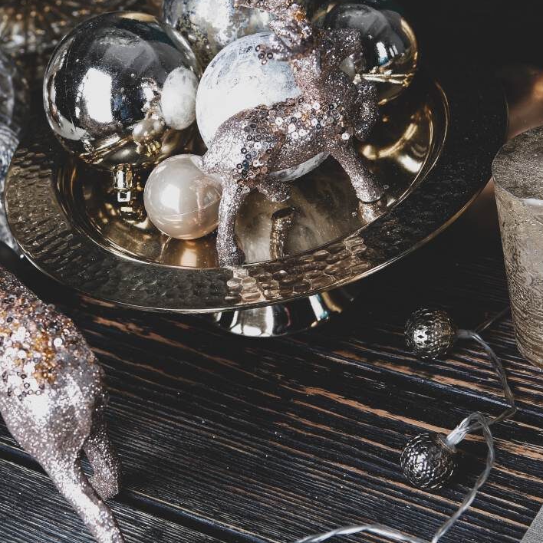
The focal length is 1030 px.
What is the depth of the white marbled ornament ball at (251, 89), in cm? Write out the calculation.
Opposite edges: (228, 44), (289, 181)
Physical span ≈ 9.6 cm
Apparent span = √((289 − 228)² + (181 − 44)²) = 150 px
Distance = focal length × physical span ÷ apparent span = 1030 × 9.6 ÷ 150 = 65.9 cm
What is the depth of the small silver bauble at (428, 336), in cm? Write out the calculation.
Opposite edges: (404, 333), (457, 333)
Physical span ≈ 3.6 cm
Apparent span = 457 − 404 = 53 px
Distance = focal length × physical span ÷ apparent span = 1030 × 3.6 ÷ 53 = 70.0 cm
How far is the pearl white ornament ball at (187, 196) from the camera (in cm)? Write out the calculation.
Opposite edges: (184, 154), (184, 240)
Physical span ≈ 5.8 cm
Apparent span = 240 − 154 = 86 px
Distance = focal length × physical span ÷ apparent span = 1030 × 5.8 ÷ 86 = 69.5 cm
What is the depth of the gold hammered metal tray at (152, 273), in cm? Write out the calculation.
Opposite edges: (3, 197), (505, 141)
Physical span ≈ 34.1 cm
Apparent span = √((505 − 3)² + (197 − 141)²) = 505 px
Distance = focal length × physical span ÷ apparent span = 1030 × 34.1 ÷ 505 = 69.6 cm
